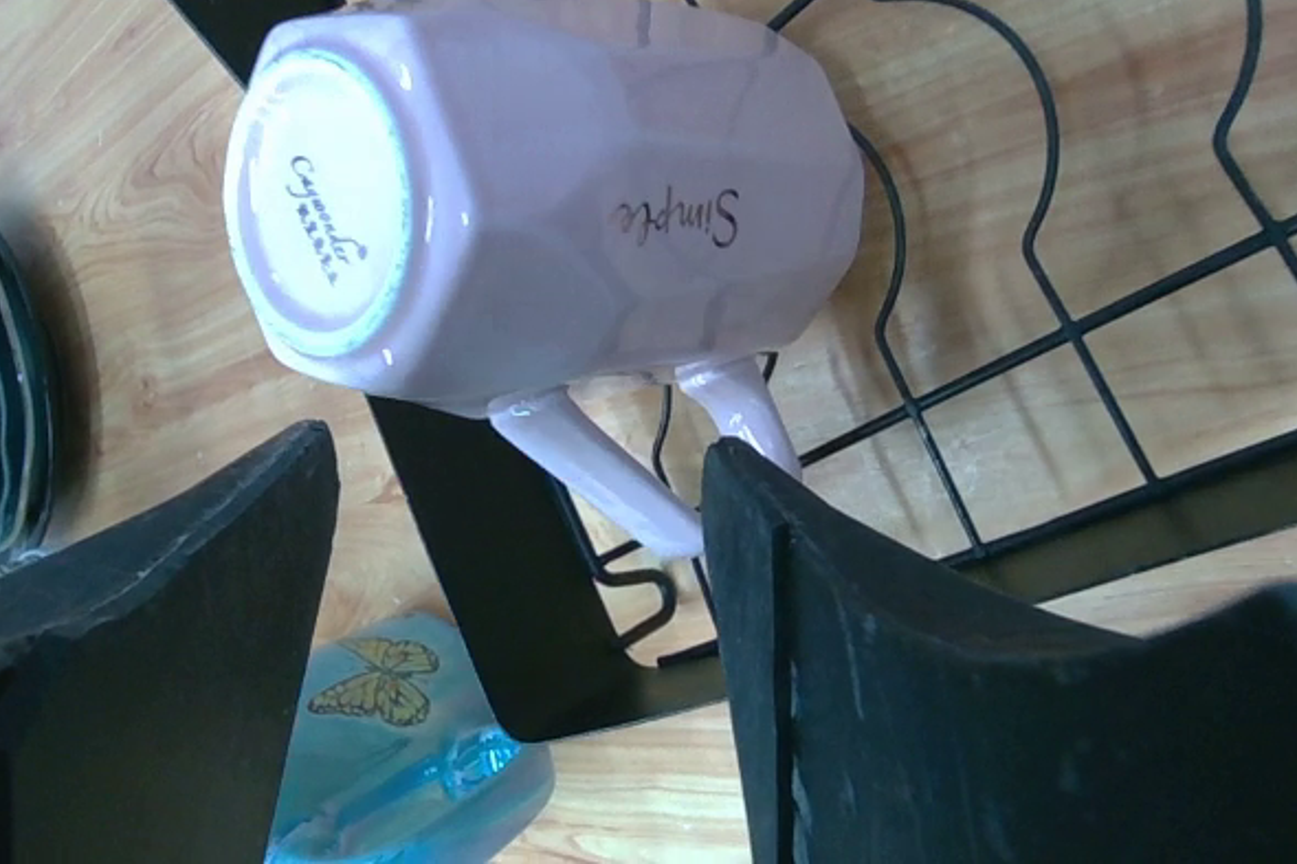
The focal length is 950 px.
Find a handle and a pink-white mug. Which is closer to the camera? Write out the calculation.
Handle: at (546, 425), depth ≈ 16.7 cm
Pink-white mug: at (546, 161), depth ≈ 13.9 cm
Compare the depths: 13.9 < 16.7
Answer: pink-white mug
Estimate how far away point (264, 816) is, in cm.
11.4
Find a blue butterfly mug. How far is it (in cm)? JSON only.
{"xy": [416, 785], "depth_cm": 26.7}
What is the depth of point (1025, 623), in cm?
7.3
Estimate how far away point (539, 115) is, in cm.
14.0
